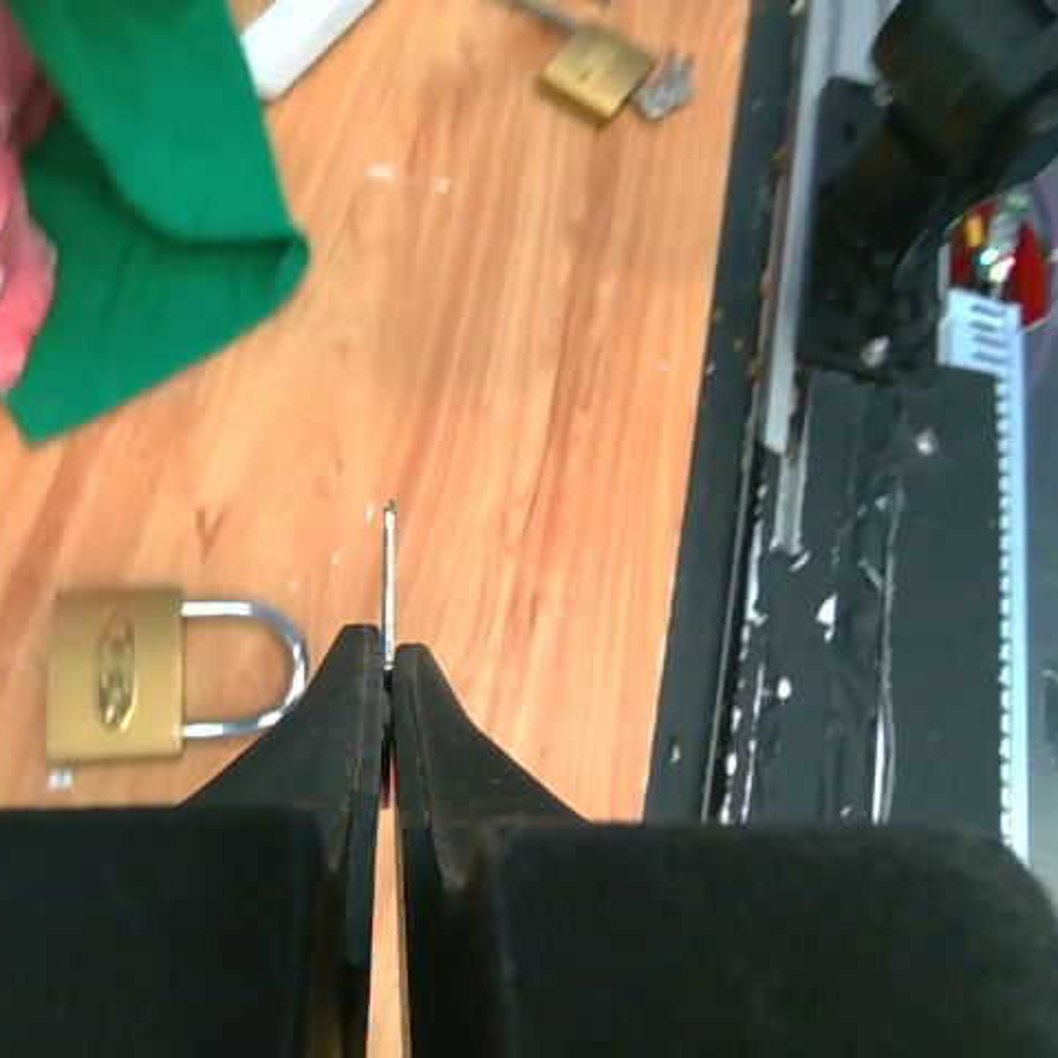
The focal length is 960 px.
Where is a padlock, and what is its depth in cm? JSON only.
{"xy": [111, 688], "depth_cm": 36.2}
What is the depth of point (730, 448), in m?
0.451
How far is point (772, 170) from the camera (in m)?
0.524
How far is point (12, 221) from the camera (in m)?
0.392
